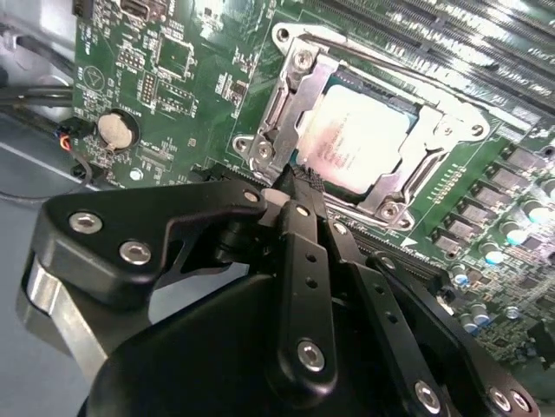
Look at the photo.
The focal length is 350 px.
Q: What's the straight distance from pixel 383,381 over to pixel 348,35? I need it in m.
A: They're about 0.128 metres apart.
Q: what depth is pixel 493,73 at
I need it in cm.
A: The depth is 13.6 centimetres.
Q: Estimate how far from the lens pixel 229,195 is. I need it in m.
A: Estimated at 0.105 metres.
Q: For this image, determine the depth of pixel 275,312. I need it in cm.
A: Pixel 275,312 sits about 7.3 centimetres away.
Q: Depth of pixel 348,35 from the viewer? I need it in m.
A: It's roughly 0.141 metres from the lens.
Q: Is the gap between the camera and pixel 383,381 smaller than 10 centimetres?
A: yep
